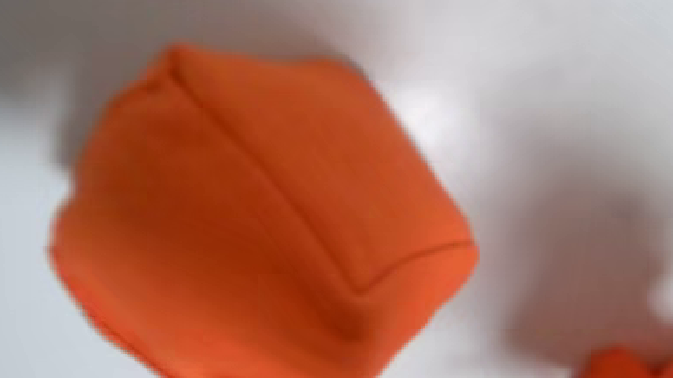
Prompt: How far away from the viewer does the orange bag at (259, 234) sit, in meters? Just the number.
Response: 0.097

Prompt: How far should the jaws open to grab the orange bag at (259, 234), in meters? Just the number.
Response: 0.069

